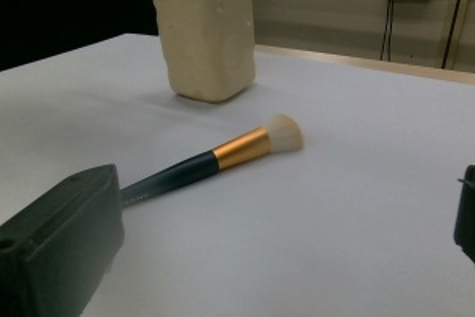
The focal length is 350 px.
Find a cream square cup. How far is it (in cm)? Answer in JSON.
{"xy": [203, 10], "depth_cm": 31.5}
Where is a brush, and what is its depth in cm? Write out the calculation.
Position in the image: (277, 136)
Opposite edges: (139, 180), (299, 128)
Size in the image = sqrt((299 - 139)^2 + (180 - 128)^2) = 168 px
True size: about 12.7 cm
Depth = focal length * true size / size in the image = 350 * 12.7 / 168 = 26.5 cm
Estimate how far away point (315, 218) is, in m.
0.220
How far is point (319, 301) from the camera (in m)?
0.171
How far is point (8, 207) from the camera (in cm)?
24.9
